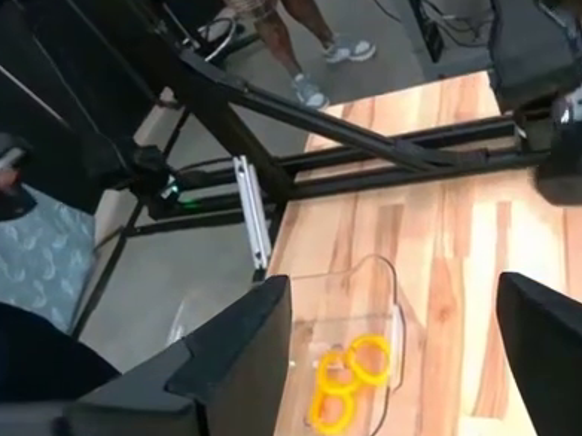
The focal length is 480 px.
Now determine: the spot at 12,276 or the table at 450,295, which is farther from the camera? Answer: The spot at 12,276 is farther.
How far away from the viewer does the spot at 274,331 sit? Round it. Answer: 9 centimetres or so.
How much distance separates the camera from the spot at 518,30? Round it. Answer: It's 40 centimetres away.
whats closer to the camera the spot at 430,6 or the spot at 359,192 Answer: Looks like the spot at 359,192.
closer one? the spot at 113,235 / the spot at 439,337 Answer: The spot at 439,337 is closest.
